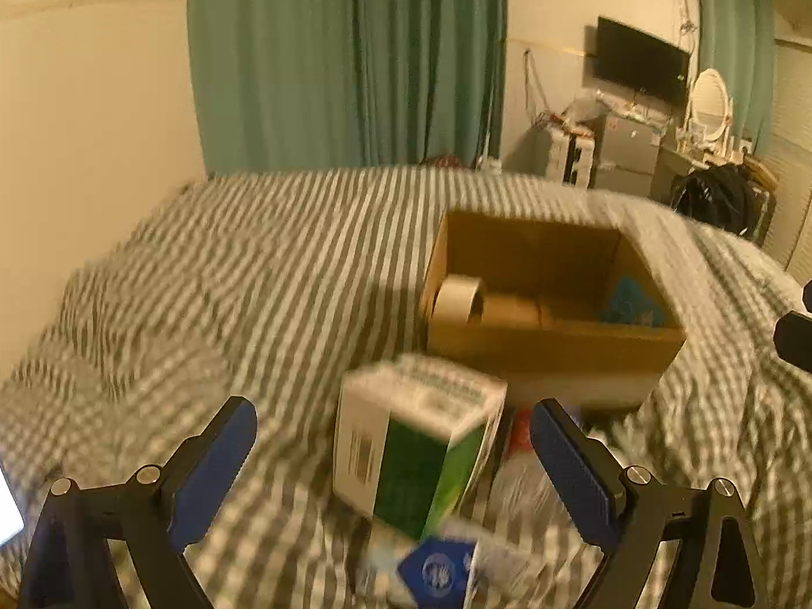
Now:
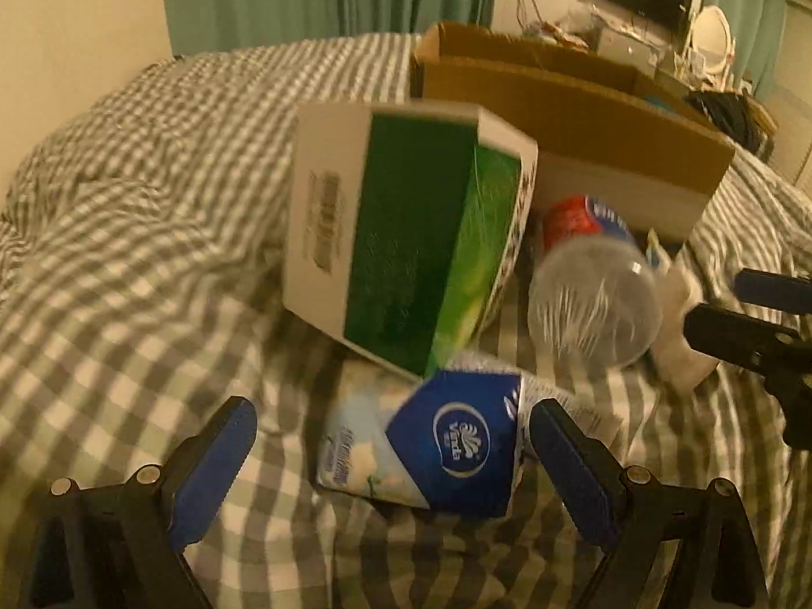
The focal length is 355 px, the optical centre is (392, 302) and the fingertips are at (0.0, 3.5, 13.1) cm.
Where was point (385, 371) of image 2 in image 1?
[397, 534]
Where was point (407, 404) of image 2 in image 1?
[409, 556]
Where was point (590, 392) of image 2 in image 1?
[530, 543]
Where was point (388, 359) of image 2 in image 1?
[399, 527]
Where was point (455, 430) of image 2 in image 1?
[435, 570]
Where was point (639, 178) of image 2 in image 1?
[595, 378]
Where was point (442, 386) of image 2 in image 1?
[429, 547]
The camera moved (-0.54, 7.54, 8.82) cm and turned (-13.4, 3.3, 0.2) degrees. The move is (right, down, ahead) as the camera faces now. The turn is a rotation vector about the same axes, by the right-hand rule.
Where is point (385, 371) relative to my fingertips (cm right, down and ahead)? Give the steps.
Same point in image 1: (397, 534)
Lens distortion: too large to triangulate
Estimated depth ≈ 13.3 cm
Right of the camera = (x - centre x) × depth / focal length = (385 - 392) × 13.3 / 355 = -0.3 cm
Down from the camera = (y - centre y) × depth / focal length = (371 - 302) × 13.3 / 355 = 2.6 cm
Offset = (right, down, depth) - fingertips = (-0.3, 2.6, 13.3) - (0.0, 3.5, 13.1) = (-0.3, -0.9, 0.2) cm
Between the fingers? yes
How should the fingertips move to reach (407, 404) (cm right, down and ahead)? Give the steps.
Same point in image 1: (409, 556)
Lens distortion: too large to triangulate
Estimated depth ≈ 12.3 cm
Right of the camera ≈ 0.5 cm
Down from the camera ≈ 3.7 cm
Offset = (right, down, depth) - fingertips = (0.5, 3.7, 12.3) - (0.0, 3.5, 13.1) = (0.5, 0.2, -0.8) cm
Between the fingers? yes
